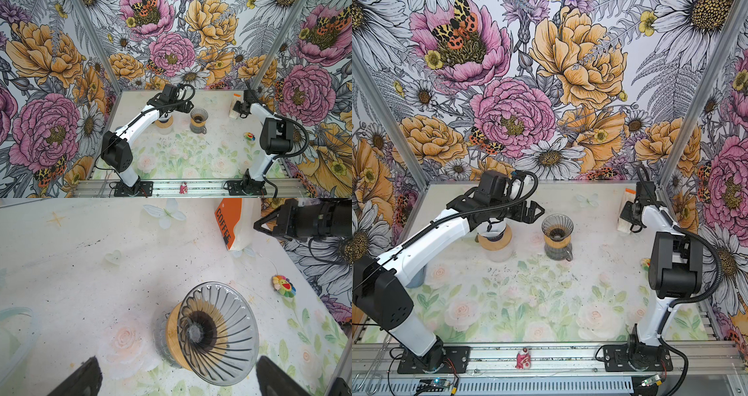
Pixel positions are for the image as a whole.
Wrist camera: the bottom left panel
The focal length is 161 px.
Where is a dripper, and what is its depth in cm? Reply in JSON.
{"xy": [218, 333], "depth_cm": 24.2}
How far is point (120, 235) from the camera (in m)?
0.372
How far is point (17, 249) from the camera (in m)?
0.295
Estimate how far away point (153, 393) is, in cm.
28.8
